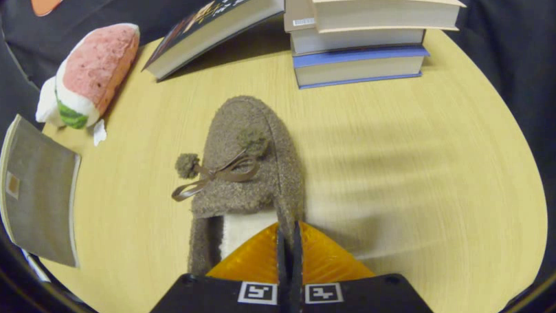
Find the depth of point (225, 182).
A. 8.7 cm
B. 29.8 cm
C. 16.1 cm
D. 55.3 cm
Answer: C. 16.1 cm
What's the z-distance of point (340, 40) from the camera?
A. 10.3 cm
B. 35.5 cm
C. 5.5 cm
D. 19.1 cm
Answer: D. 19.1 cm
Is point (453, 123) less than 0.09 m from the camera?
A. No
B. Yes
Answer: A. No
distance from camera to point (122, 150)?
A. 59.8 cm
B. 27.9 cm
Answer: B. 27.9 cm
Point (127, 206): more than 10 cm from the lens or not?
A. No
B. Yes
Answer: B. Yes
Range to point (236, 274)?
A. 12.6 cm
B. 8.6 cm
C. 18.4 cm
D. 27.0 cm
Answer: B. 8.6 cm
